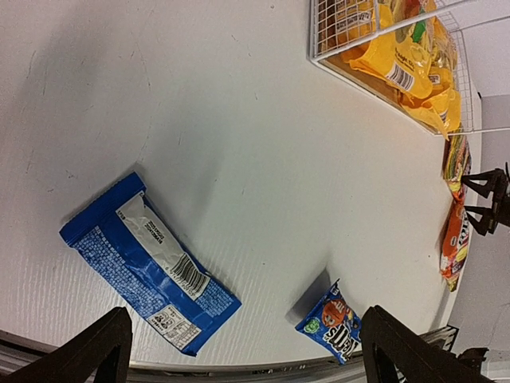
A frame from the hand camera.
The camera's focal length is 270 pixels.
Lateral offset, tool tip to the plain blue packet near <147, 263> (inches)? Tell me briefly. -> Best guess: 2.5 inches to the left.
Robot self-check: advance 2 inches in gripper direction; still short of the plain blue packet near <147, 263>? (yes/no) -> Yes
